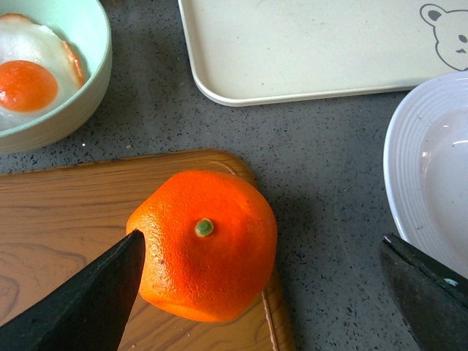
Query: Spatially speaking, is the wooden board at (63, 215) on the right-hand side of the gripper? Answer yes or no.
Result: no
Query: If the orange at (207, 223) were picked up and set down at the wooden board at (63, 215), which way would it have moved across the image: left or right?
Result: left
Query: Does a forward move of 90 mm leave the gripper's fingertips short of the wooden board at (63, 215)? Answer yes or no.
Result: no
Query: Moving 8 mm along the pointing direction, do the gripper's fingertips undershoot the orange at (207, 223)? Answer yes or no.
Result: yes
